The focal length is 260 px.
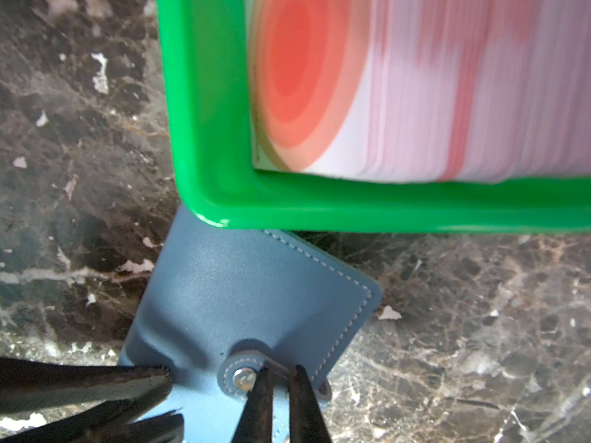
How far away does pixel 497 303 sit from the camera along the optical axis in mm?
105

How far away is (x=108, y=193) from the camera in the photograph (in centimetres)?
10.1

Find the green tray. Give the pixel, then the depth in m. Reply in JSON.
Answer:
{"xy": [208, 152], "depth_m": 0.062}

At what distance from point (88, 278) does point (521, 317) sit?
0.181m

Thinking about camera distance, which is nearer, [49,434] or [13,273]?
[49,434]

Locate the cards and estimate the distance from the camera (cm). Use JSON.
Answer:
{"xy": [392, 92], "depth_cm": 4.7}

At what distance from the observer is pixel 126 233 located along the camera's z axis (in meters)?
0.104

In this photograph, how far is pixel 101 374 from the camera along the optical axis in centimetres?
8.1

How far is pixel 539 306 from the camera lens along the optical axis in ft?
0.342

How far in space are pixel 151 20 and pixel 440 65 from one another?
0.308ft

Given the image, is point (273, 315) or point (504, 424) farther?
point (504, 424)

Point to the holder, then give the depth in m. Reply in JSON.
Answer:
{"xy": [251, 296], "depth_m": 0.091}

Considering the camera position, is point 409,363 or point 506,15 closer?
point 506,15

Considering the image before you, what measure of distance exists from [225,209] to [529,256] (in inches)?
4.34

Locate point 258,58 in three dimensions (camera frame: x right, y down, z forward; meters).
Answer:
(-0.011, -0.045, 0.078)

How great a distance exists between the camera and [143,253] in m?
0.106

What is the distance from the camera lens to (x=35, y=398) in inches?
2.66

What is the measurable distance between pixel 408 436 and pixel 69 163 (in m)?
0.184

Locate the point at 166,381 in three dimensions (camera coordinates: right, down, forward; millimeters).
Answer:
(-51, 59, 97)

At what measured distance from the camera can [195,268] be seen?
9.0cm
